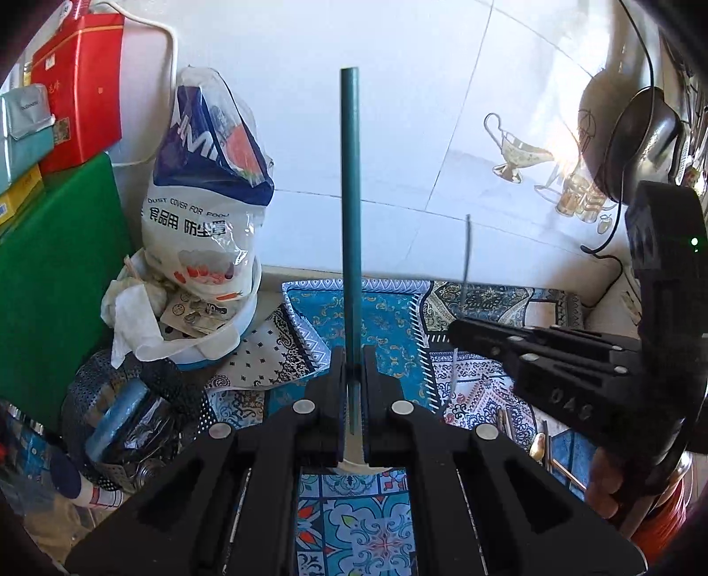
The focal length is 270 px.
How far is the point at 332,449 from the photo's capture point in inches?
2.62

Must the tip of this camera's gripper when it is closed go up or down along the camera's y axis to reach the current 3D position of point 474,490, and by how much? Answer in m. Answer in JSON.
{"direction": "down", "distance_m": 0.023}

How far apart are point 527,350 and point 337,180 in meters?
0.28

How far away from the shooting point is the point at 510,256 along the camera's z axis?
16.23 inches

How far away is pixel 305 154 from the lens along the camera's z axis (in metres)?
0.29

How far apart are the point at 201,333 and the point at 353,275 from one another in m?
0.25

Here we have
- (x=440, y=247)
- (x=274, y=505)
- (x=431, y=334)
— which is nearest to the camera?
(x=274, y=505)

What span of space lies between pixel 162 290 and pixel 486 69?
1.547 ft

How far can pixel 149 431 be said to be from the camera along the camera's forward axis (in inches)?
7.30

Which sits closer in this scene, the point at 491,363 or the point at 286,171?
the point at 286,171

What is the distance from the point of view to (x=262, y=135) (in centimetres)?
26.6

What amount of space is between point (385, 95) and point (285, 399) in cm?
37.5

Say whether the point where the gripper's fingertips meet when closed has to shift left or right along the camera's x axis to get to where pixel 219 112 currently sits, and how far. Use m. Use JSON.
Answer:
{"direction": "left", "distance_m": 0.104}

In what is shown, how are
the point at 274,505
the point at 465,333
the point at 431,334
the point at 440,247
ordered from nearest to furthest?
the point at 274,505 < the point at 465,333 < the point at 440,247 < the point at 431,334

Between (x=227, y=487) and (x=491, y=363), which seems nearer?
(x=227, y=487)

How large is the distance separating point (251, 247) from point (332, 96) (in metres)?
0.18

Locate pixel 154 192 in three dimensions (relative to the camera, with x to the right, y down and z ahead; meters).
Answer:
(-0.189, -0.087, 0.195)

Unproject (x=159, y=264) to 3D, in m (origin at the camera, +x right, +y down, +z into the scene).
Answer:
(-0.225, -0.024, 0.256)

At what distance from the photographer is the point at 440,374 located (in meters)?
0.38

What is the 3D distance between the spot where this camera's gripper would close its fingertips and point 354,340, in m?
0.03

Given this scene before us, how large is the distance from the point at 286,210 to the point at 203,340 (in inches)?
7.68

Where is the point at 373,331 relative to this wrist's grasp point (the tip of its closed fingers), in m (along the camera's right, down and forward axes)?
(0.029, 0.036, 0.282)

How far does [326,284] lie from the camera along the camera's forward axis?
395mm

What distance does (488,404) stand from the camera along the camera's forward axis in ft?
1.16

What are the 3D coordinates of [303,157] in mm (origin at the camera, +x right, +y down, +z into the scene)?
(-60, -150, 291)

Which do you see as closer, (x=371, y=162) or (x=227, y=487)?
(x=227, y=487)

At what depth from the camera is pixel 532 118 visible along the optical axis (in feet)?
0.80
